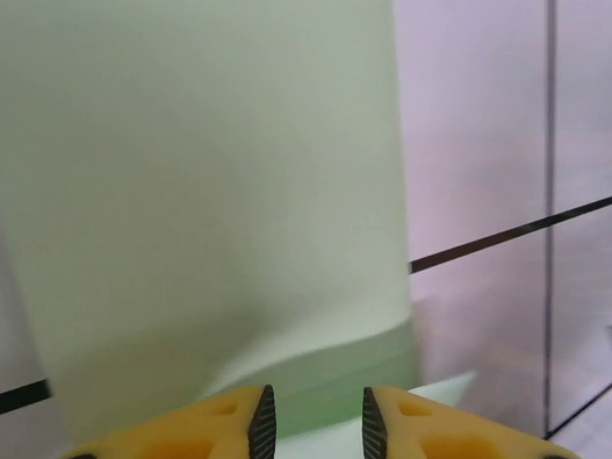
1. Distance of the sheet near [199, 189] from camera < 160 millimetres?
Yes.
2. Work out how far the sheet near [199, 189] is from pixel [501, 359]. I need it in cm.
It comes to 13.7 centimetres.
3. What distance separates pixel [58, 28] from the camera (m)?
Approximately 0.083 metres.
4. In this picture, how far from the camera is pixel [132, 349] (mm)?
That's 97 millimetres.
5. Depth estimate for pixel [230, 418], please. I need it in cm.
The depth is 7.4 centimetres.
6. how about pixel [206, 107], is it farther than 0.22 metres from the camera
No.
